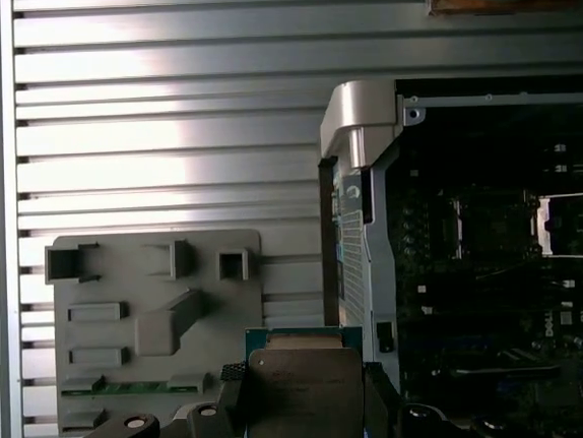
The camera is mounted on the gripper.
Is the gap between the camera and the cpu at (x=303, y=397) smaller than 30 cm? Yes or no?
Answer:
Yes.
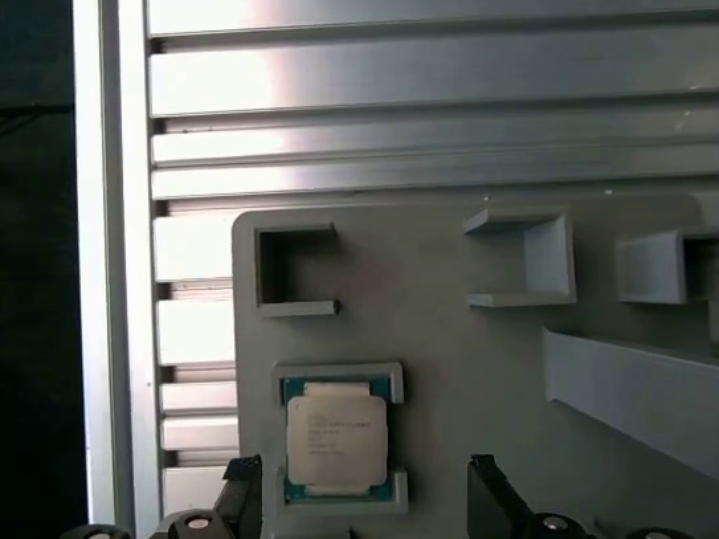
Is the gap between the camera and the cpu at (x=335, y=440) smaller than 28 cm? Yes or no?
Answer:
Yes.
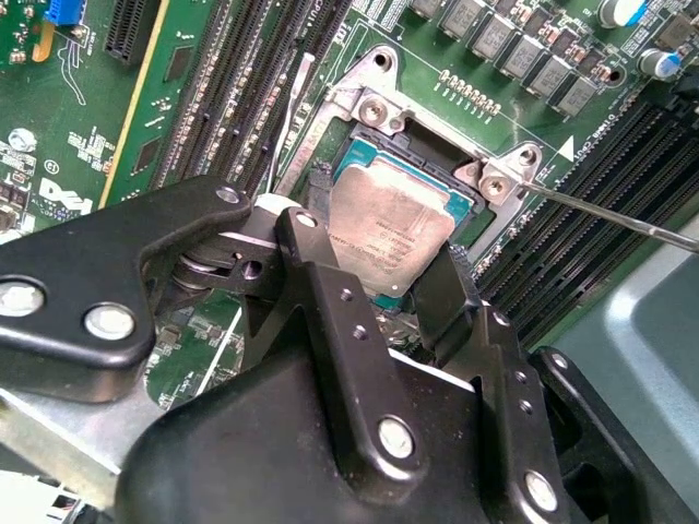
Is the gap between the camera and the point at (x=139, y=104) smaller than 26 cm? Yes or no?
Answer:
Yes.
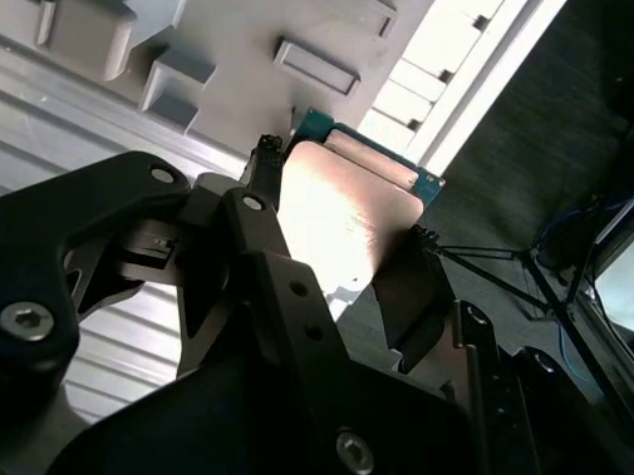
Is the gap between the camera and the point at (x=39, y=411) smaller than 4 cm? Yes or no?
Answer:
No.
